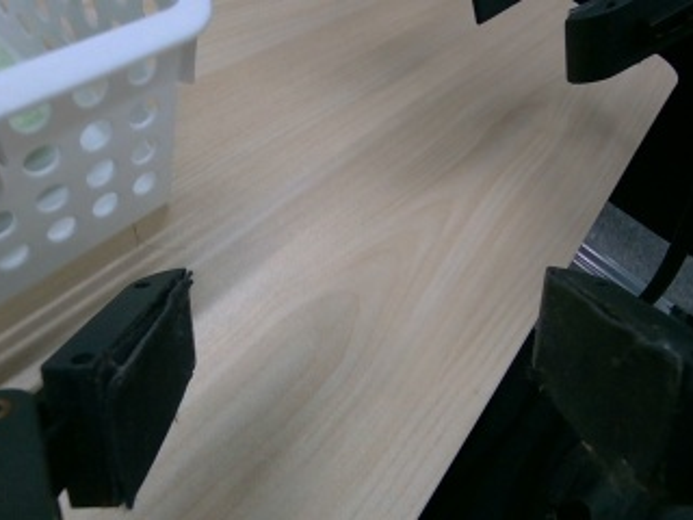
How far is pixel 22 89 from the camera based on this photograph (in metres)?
0.082

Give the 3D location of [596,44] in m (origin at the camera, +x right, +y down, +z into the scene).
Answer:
(0.077, -0.067, 0.147)

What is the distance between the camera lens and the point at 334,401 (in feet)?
0.505

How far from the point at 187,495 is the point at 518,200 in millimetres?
200

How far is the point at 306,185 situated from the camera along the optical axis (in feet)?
0.670

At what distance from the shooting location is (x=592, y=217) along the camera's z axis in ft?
0.833

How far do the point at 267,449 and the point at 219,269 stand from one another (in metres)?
0.064

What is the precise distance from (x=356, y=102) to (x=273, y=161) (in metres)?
0.069

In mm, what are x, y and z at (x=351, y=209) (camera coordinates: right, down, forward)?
(2, -22, 205)

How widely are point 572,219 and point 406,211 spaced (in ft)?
0.316

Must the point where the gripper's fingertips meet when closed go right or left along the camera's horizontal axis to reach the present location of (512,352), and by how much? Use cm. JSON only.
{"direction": "right", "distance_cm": 6.0}

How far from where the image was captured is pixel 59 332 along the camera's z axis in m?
0.138

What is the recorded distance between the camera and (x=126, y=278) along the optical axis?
0.154 metres

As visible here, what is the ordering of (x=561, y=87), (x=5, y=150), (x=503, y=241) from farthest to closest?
(x=561, y=87), (x=503, y=241), (x=5, y=150)

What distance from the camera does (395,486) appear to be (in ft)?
0.476

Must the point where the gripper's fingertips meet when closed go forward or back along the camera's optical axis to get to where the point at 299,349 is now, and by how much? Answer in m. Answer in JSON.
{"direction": "forward", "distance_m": 0.048}

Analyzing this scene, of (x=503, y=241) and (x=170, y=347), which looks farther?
(x=503, y=241)

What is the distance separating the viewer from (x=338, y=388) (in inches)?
6.18

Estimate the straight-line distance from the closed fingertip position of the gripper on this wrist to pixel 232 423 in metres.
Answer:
0.065

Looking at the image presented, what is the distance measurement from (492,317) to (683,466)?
134 mm

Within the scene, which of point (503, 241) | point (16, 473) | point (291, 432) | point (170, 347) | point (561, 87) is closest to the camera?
point (16, 473)

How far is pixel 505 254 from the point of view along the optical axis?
0.219m

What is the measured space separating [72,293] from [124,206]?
0.106 feet

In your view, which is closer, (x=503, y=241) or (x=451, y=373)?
(x=451, y=373)

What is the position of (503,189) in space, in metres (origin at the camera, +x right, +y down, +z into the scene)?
(0.081, -0.036, 0.245)

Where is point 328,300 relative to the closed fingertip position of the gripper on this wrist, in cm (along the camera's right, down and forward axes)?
(-1.3, 0.8, 6.2)

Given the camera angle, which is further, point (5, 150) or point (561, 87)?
point (561, 87)
